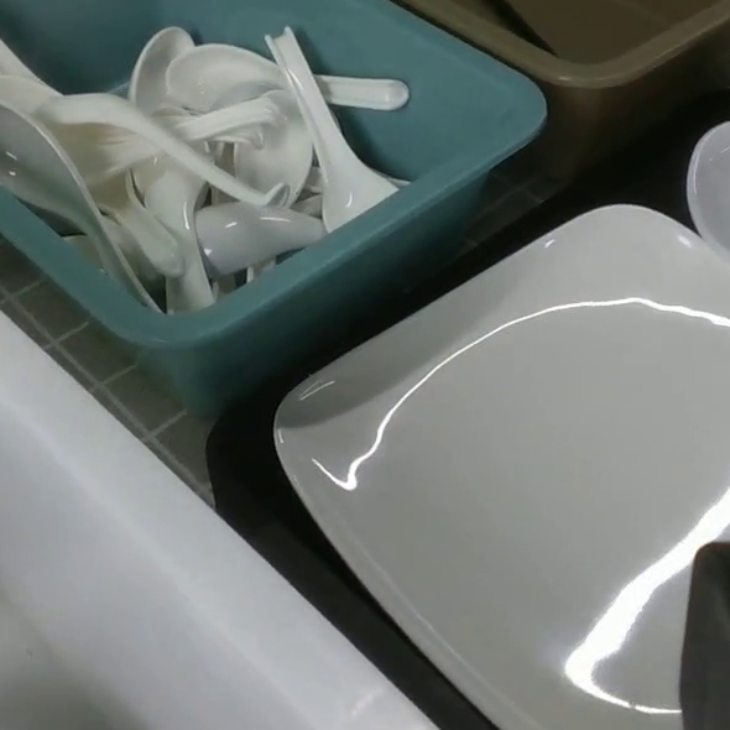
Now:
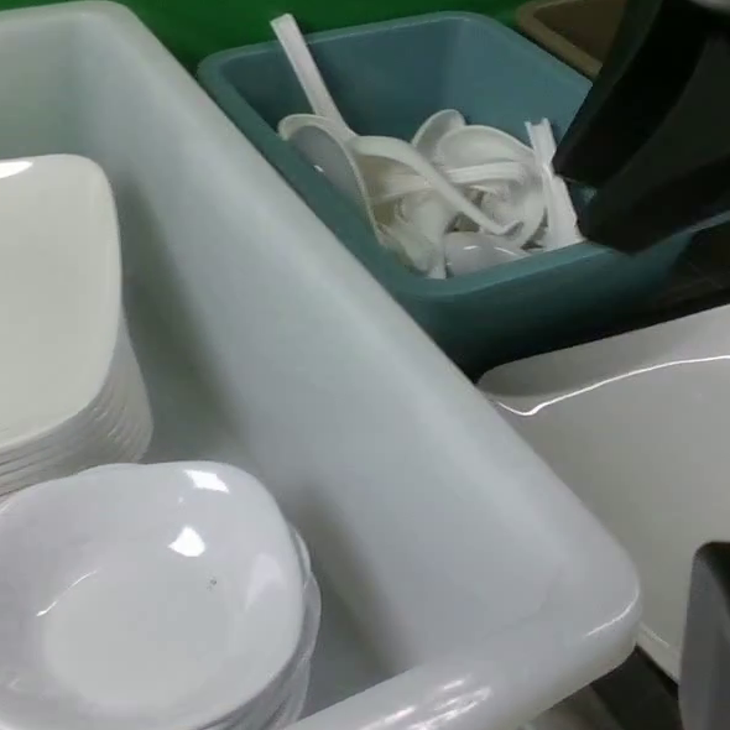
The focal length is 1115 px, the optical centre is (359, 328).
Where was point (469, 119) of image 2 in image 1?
[198, 37]
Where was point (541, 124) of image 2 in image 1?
[283, 35]
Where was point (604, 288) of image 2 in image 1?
[405, 252]
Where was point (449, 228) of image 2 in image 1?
[199, 202]
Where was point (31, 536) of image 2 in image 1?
out of view
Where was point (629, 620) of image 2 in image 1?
out of view
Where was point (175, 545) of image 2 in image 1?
out of view
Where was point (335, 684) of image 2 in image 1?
out of view
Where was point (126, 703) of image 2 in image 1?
out of view
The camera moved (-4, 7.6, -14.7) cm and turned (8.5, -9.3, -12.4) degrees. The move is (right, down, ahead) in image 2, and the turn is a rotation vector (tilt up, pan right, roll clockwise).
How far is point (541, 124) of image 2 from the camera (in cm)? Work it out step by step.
In image 1: (283, 35)
Lens distortion: small
Without the rotation = (283, 35) rotated by (-8.5, 9.3, 12.4) degrees = (509, 214)
Shift in y = 214 - 124 = 90 px
Pixels from centre = 214 - 328 = -114 px
Depth = (focal length * move down - pixels from centre * move ahead) / shift = (1115 * 7.6 - (-114) * (-14.7)) / 90 = (8474 - 1675.8) / 90 = 6798.2 / 90 = 75.5 cm
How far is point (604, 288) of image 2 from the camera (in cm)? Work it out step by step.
In image 1: (405, 252)
Lens distortion: small
Without the rotation = (405, 252) rotated by (-8.5, 9.3, 12.4) degrees = (586, 449)
Shift in y = 449 - 288 = 161 px
Pixels from centre = 449 - 328 = 121 px
Depth = (focal length * move down - pixels from centre * move ahead) / shift = (1115 * 7.6 - 121 * (-14.7)) / 161 = (8474 - (-1778.7)) / 161 = 10252.7 / 161 = 63.7 cm
